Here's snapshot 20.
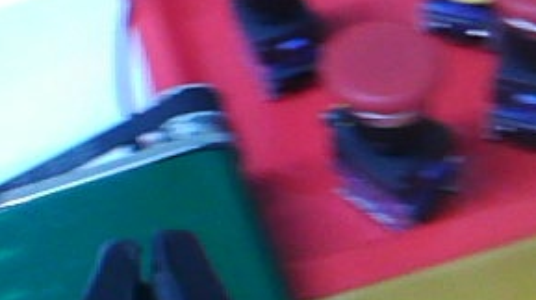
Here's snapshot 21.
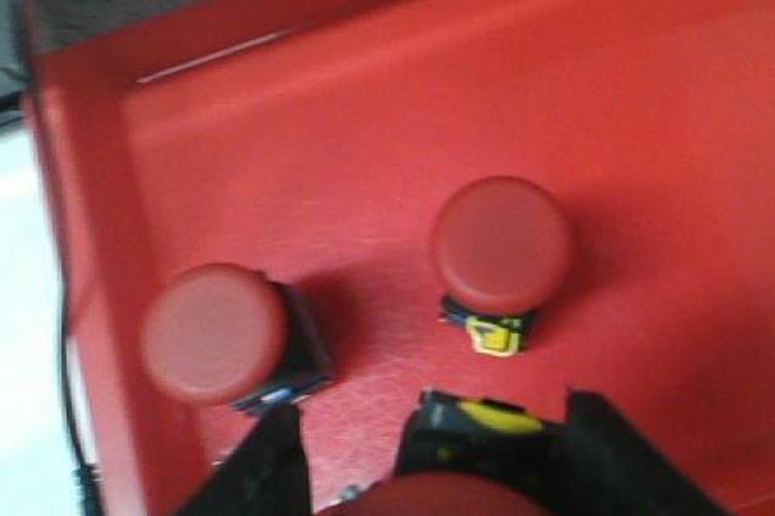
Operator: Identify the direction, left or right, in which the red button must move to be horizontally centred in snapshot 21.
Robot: right
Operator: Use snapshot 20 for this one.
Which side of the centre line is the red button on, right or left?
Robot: right
